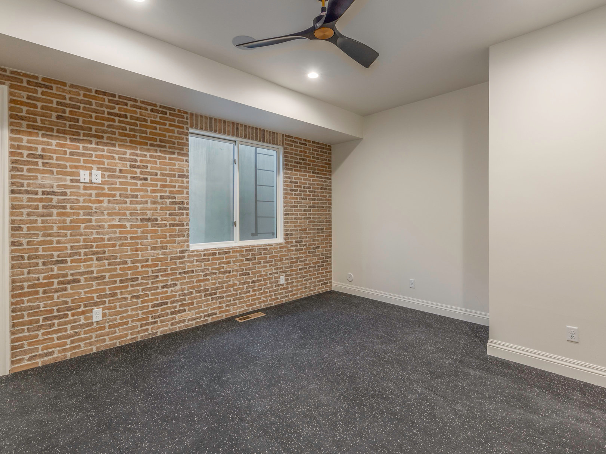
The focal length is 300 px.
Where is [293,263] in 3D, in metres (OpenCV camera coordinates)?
(-0.15, 0.56, 4.62)

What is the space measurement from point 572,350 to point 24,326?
175 inches

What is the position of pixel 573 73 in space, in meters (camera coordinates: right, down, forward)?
(2.14, -1.21, 2.37)

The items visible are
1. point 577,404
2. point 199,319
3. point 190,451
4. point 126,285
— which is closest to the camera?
point 190,451

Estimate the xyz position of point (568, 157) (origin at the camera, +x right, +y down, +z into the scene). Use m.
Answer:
(2.12, -0.56, 2.39)

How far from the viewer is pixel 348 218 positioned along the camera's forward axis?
501 cm

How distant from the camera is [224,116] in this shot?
144 inches

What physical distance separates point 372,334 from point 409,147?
101 inches

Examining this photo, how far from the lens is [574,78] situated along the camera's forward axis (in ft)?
7.77

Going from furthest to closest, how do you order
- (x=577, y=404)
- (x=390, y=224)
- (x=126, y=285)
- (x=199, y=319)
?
1. (x=390, y=224)
2. (x=199, y=319)
3. (x=126, y=285)
4. (x=577, y=404)

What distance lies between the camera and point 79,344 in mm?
2752

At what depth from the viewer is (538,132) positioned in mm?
2526

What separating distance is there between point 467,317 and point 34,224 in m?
4.57

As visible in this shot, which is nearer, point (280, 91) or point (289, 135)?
point (280, 91)

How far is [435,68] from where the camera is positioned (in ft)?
10.4

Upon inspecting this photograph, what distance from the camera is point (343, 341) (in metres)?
3.09

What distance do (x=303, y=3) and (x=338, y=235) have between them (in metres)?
3.50

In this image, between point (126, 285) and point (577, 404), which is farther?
point (126, 285)

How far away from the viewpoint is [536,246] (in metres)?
2.56

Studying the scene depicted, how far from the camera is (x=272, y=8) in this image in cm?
230

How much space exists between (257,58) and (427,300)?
357 centimetres

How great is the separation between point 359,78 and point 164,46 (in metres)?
1.99

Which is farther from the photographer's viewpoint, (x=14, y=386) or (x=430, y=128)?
(x=430, y=128)
